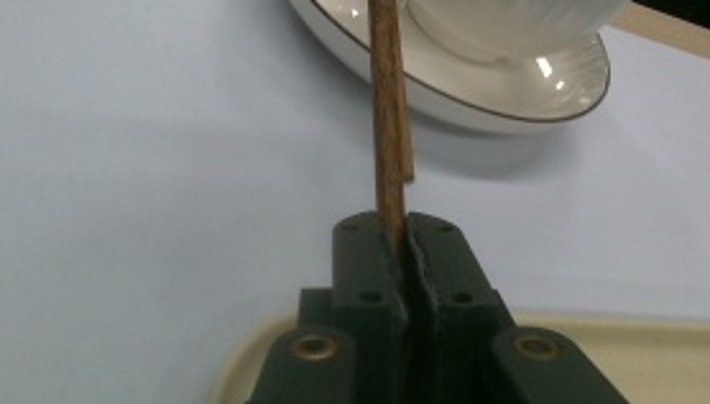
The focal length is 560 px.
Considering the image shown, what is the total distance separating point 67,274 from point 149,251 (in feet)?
0.07

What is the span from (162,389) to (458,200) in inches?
5.17

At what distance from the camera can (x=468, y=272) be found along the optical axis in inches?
3.35

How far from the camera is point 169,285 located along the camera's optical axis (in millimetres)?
153

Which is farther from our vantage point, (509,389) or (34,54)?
(34,54)

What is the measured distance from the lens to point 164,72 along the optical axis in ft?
0.66

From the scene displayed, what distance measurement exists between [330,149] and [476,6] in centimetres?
8.1

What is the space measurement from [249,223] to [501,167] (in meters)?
0.12

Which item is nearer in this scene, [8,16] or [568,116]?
[8,16]

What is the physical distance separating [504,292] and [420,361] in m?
0.13

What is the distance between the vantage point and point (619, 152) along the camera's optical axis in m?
0.29

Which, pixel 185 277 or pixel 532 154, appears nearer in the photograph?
pixel 185 277

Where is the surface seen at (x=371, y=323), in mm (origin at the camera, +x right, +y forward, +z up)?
(2, 76, -17)

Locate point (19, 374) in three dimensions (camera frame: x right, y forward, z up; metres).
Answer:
(-0.079, 0.125, -0.040)

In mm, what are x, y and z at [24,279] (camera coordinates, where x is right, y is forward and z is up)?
(-85, 139, -20)

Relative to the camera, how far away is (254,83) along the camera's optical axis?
215 mm

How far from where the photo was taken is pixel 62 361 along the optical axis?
130mm

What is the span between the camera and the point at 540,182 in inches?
9.71

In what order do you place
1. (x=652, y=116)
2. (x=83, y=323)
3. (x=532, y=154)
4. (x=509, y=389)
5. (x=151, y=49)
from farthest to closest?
(x=652, y=116) > (x=532, y=154) > (x=151, y=49) > (x=83, y=323) > (x=509, y=389)

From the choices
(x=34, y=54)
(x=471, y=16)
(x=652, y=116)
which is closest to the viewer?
(x=34, y=54)

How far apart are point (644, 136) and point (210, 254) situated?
9.88 inches

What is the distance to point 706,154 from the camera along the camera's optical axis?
32.2 cm

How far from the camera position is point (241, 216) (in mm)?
177
